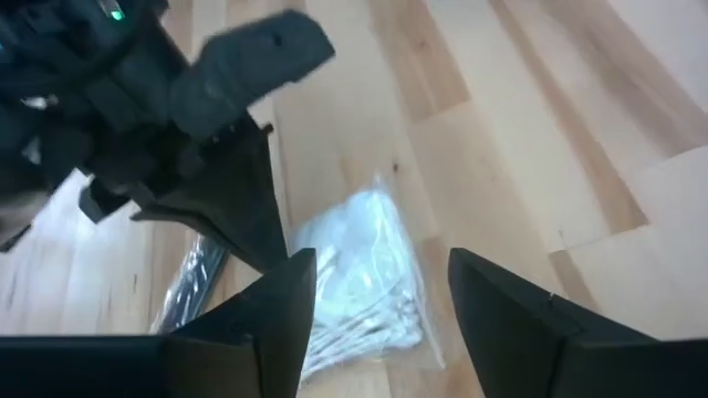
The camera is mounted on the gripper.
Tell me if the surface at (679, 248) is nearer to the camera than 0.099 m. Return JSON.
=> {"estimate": false}
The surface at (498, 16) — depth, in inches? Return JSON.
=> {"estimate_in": 9.1}
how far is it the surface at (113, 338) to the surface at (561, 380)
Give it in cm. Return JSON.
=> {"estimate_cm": 6.4}
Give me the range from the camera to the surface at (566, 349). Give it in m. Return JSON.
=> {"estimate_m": 0.057}
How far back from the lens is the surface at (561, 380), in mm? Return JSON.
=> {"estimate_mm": 58}
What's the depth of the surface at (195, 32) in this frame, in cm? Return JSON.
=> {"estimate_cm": 38.6}
